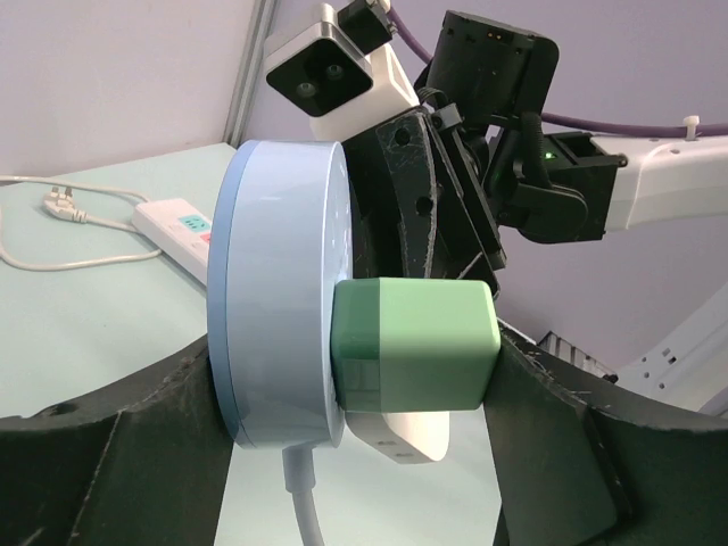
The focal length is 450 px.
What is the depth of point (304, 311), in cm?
10.6
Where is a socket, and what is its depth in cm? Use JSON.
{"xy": [188, 233], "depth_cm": 56.5}
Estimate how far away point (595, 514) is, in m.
0.071
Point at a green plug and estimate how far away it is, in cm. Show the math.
Pixel: (415, 341)
Edge pixels: (415, 279), (415, 411)
Apparent size = 411 - 279 = 132 px
Real size: about 3.8 cm
Distance = focal length * real size / apparent size = 450 * 3.8 / 132 = 13.0 cm
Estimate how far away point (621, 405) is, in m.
0.075
